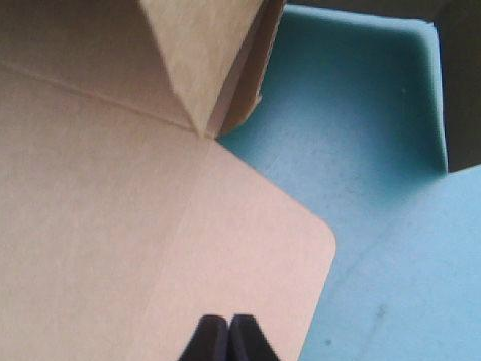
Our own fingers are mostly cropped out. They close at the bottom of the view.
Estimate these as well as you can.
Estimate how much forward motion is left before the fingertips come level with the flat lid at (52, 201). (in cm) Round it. 20cm from the fingertips.
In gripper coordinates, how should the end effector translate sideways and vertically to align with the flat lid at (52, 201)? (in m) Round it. In the gripper's own frame, pointing the fingers straight at the flat lid at (52, 201) calls for a shift of 0.11m to the left and 0.03m down.
